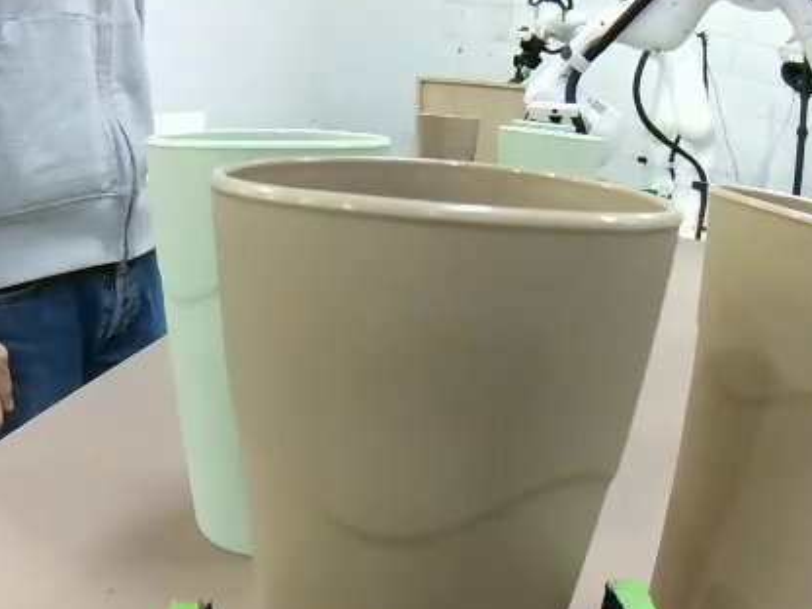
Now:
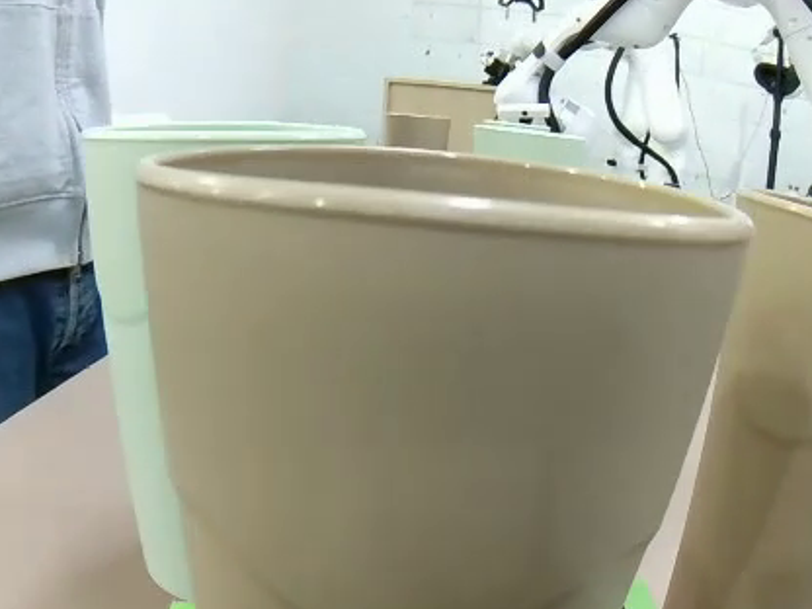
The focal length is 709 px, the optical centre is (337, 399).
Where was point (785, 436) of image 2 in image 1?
[749, 401]
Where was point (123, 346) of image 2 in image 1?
[183, 324]
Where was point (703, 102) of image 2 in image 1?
[732, 100]
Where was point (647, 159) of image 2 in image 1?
[676, 157]
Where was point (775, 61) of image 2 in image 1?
[801, 59]
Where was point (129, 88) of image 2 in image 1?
[165, 88]
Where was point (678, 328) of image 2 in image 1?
[590, 291]
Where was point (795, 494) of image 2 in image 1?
[759, 452]
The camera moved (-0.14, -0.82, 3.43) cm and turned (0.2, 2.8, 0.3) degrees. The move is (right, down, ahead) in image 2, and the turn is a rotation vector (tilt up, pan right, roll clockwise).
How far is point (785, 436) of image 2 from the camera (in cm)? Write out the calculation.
Match in image 1: (749, 401)
Lens distortion: too large to triangulate
Depth ≈ 15.0 cm
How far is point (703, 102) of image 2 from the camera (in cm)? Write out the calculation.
Match in image 1: (732, 100)
Lens distortion: too large to triangulate
Depth ≈ 295.3 cm
